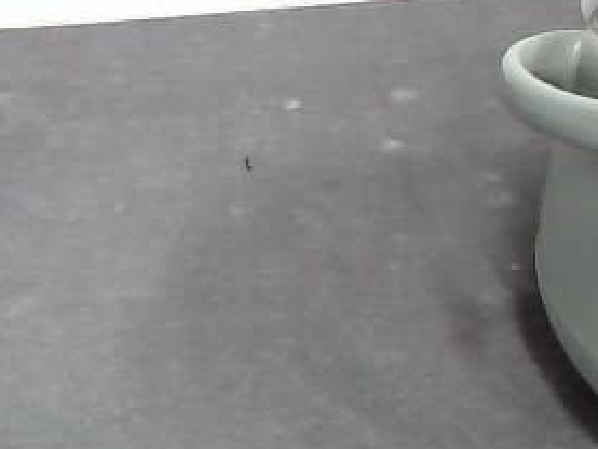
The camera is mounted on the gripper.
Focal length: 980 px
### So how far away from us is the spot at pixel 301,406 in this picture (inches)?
13.2

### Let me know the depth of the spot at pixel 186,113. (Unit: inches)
22.9

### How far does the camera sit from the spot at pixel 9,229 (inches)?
18.1

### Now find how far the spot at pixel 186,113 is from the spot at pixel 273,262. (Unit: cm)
18.5

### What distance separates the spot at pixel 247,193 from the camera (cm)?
48.4

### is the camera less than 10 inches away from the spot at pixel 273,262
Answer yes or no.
no

